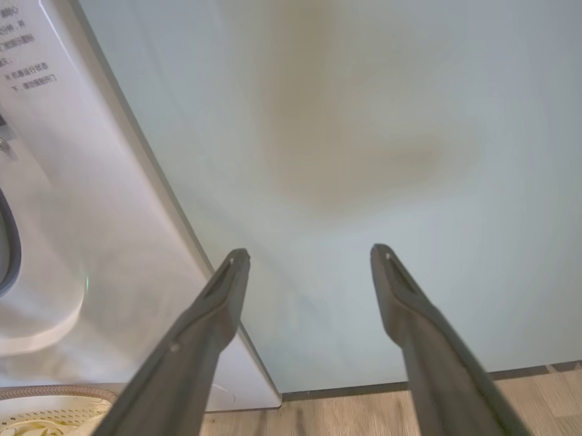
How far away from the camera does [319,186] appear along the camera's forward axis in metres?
0.203

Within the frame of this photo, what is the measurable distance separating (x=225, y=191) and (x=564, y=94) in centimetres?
22.1

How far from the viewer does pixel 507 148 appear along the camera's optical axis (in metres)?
0.183

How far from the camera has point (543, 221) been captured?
8.61 inches

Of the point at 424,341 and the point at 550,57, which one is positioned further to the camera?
the point at 550,57

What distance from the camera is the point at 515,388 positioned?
423 millimetres

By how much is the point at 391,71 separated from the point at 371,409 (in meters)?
0.473

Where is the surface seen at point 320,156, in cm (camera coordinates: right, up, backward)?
(1.9, 3.9, -18.9)

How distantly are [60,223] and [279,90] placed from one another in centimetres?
21.1

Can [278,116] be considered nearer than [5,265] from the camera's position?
Yes

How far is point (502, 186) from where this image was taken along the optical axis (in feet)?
0.657

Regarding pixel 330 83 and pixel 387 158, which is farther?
pixel 387 158

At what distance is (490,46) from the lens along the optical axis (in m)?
0.149

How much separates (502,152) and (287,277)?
18.6 cm

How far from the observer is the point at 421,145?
0.601 feet

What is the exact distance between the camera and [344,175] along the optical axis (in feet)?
0.646

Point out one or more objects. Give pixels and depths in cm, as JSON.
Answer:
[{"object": "washing machine", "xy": [76, 200], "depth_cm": 21.5}]

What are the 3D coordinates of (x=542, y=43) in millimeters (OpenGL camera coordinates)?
(136, 95, -146)
